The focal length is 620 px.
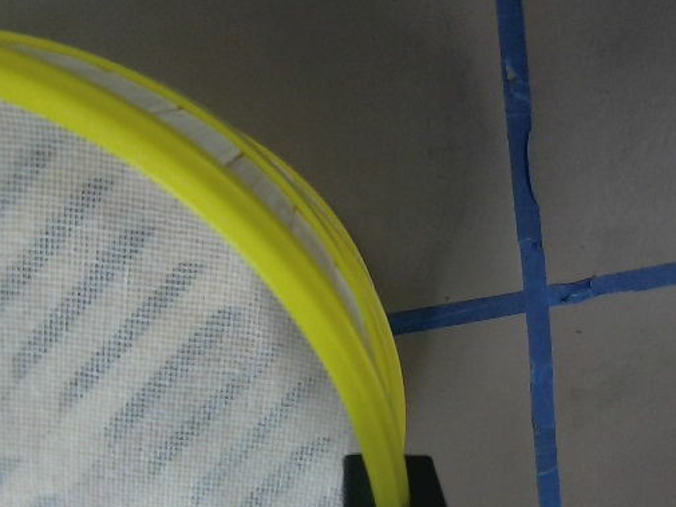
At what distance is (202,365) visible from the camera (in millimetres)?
159

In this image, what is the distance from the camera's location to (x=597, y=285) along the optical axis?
262 mm

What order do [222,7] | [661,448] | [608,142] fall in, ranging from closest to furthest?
[222,7]
[608,142]
[661,448]

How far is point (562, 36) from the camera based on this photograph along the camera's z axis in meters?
0.239

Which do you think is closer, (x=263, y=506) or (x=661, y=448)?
(x=263, y=506)

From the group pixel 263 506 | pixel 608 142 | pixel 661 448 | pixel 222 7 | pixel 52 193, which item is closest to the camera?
pixel 52 193

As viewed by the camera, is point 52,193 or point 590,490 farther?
point 590,490

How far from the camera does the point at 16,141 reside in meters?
0.141

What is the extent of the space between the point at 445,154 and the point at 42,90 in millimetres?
167

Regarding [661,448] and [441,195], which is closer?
[441,195]

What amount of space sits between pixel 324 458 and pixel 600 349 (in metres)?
0.161

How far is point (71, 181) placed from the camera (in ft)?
0.474

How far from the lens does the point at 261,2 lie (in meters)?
0.229

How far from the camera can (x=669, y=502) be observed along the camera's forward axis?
290mm

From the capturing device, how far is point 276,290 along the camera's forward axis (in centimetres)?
11.5

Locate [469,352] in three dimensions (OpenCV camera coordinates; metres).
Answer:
(0.056, 0.043, 0.266)

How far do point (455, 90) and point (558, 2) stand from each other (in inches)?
1.95

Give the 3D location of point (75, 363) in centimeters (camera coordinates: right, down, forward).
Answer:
(-6.7, 2.8, 15.9)

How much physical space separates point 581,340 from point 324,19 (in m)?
0.170

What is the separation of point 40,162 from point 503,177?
6.76 inches

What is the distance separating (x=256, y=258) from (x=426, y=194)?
147 millimetres

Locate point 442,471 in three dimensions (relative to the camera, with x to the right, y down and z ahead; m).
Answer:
(0.047, 0.099, 0.279)

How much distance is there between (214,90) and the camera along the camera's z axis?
0.235 m
